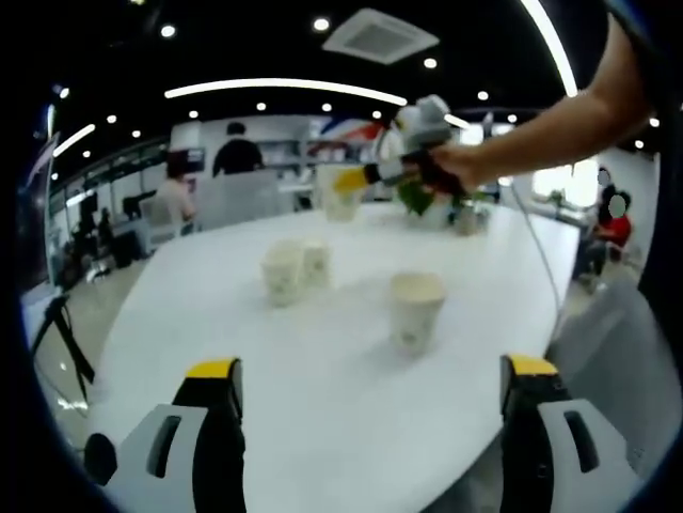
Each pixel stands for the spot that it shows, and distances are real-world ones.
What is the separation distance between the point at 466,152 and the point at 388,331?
0.289 m

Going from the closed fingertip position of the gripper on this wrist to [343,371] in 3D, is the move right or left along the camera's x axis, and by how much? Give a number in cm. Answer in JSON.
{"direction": "left", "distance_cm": 2.2}

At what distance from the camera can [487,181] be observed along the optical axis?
11.85 inches

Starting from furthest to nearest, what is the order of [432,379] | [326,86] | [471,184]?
[326,86] > [471,184] > [432,379]

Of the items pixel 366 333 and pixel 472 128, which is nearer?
pixel 366 333

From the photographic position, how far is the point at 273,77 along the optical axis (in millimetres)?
2728

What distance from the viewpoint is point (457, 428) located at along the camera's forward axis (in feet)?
0.557

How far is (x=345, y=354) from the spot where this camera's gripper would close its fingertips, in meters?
0.171

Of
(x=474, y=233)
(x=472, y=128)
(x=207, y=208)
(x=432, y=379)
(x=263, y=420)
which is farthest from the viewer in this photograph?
(x=472, y=128)

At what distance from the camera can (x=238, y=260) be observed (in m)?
0.575

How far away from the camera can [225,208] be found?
3.222 feet

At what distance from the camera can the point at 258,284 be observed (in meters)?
0.450

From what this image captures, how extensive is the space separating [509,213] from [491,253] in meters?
1.069

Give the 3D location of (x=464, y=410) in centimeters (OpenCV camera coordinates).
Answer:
(10.8, 15.9, 18.8)

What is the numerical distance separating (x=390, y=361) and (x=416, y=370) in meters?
0.036

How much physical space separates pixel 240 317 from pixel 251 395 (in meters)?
0.168

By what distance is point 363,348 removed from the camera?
0.289m

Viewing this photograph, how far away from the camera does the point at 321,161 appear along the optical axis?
5.078 metres

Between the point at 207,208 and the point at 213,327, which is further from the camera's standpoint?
the point at 207,208

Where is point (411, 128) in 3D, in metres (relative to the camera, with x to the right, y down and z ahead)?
(0.067, -0.188, 0.276)

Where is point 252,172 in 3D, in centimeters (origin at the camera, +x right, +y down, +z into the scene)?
(-58.7, -47.2, 102.7)

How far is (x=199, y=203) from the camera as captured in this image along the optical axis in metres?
0.900

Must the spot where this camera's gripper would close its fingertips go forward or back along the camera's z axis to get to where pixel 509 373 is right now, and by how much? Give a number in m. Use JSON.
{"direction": "back", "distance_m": 0.041}

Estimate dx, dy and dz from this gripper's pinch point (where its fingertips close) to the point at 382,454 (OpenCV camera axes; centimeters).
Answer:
(1.9, 12.4, 2.7)

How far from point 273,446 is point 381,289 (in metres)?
0.335

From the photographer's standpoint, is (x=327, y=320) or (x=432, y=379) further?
(x=327, y=320)

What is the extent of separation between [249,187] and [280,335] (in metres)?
0.996
